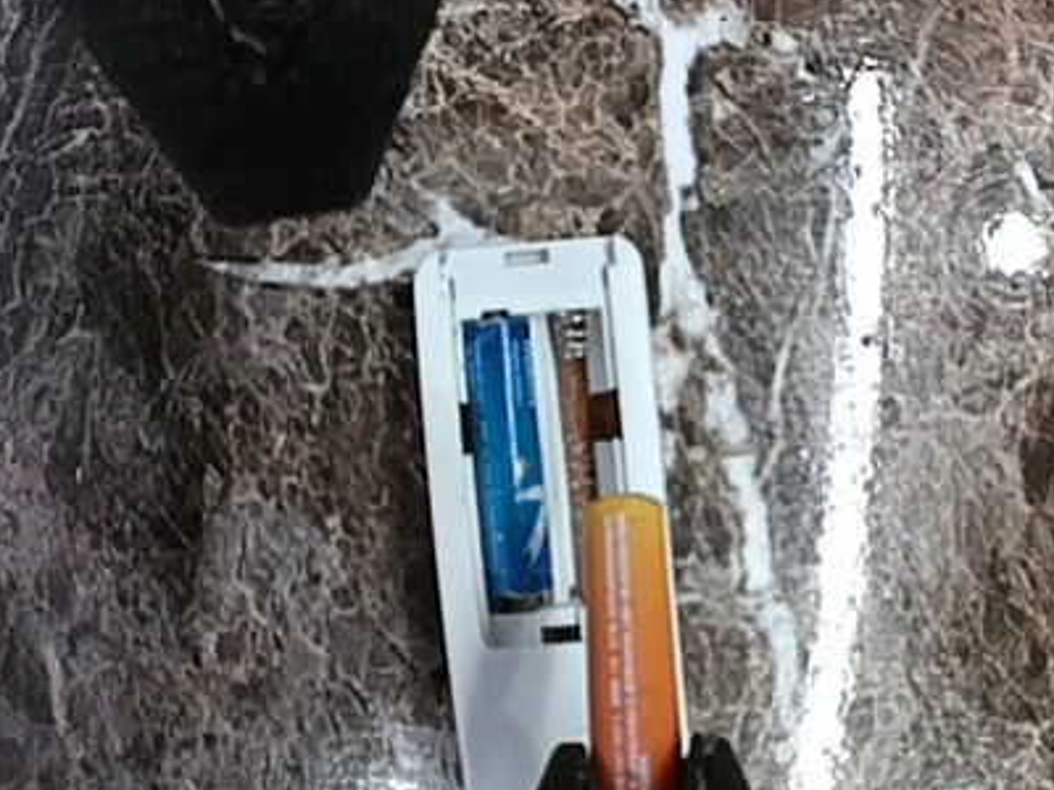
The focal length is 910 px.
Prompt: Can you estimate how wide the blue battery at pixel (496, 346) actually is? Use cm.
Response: 1.0 cm.

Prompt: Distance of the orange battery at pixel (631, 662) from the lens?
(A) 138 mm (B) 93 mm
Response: (B)

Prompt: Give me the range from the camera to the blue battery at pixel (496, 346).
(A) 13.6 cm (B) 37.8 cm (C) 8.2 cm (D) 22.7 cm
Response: (A)

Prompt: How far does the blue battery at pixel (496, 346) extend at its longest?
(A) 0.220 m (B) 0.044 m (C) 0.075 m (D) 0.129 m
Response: (B)

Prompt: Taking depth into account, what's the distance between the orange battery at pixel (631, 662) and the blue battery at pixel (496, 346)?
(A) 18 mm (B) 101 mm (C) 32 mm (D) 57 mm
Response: (D)

